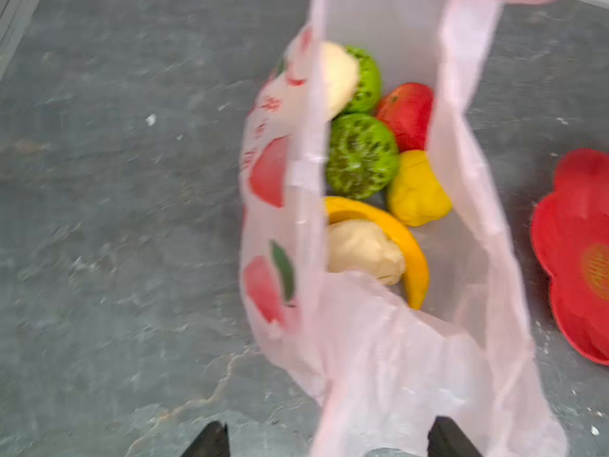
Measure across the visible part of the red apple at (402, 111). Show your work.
True size ~ 6.0 cm
Endpoints: (397, 145), (408, 83)
Size in the image = sqrt((408 - 397)**2 + (145 - 83)**2) = 63 px
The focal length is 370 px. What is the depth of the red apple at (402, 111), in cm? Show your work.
Distance from the camera = focal length * true size / size in the image = 370 * 6.0 / 63 = 35.2 cm
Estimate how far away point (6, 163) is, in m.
0.35
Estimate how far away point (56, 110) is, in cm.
36.8
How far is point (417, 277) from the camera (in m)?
0.36
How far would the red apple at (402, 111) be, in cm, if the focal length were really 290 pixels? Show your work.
Distance from the camera = focal length * true size / size in the image = 290 * 6.0 / 63 = 27.6 cm
